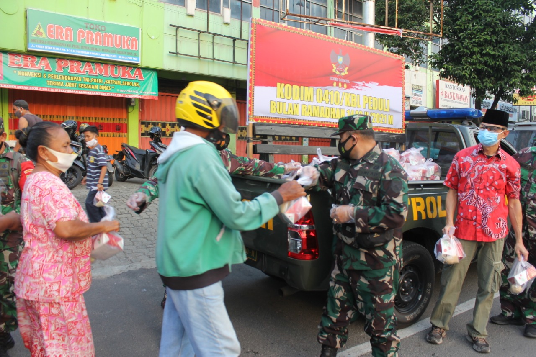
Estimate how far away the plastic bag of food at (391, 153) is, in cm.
451.6
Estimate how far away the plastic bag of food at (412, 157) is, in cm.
455.5
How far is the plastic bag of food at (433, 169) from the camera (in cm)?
448.8
